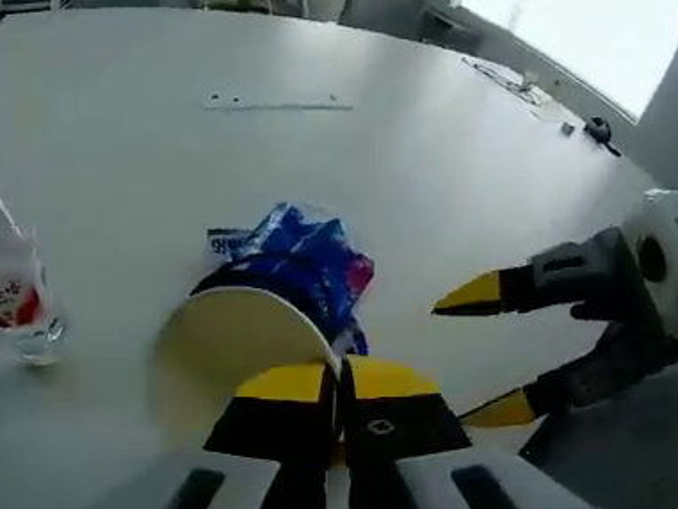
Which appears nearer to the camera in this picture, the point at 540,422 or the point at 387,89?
the point at 540,422

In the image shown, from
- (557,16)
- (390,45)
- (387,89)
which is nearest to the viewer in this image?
(387,89)

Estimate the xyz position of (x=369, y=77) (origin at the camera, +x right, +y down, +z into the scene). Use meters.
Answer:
(0.073, -0.415, 0.814)

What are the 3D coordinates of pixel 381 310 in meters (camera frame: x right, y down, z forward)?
(0.041, 0.054, 0.357)

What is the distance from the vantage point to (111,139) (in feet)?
1.269

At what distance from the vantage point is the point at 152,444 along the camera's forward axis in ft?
0.684

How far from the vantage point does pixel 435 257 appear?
437 millimetres

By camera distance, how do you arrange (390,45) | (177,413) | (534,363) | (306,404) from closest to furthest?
(306,404) → (177,413) → (534,363) → (390,45)

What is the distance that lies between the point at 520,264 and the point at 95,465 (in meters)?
0.533

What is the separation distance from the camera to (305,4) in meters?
2.465

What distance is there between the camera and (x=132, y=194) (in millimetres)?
346

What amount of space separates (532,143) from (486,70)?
783 mm

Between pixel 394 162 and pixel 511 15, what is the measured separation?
2.541m

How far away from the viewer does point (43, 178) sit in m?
0.309

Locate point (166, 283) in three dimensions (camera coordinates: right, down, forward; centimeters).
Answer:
(-14.6, 2.9, 29.7)

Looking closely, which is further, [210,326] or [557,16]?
[557,16]

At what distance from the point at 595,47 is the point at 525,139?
1.790 metres

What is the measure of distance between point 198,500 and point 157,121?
49.4 cm

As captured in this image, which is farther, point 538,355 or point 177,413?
point 538,355

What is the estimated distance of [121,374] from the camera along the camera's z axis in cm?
23.2

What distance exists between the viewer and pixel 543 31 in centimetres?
200.9

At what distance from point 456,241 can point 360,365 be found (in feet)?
1.292

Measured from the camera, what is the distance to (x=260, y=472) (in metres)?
0.066
